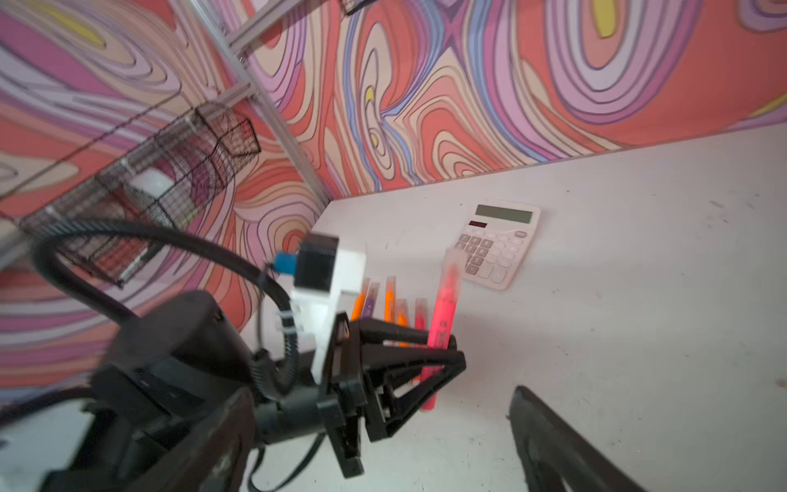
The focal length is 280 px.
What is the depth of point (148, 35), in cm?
57.4
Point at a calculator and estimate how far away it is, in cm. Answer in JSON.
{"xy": [498, 231], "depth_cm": 46.3}
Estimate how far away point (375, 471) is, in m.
0.331
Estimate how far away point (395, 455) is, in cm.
33.3
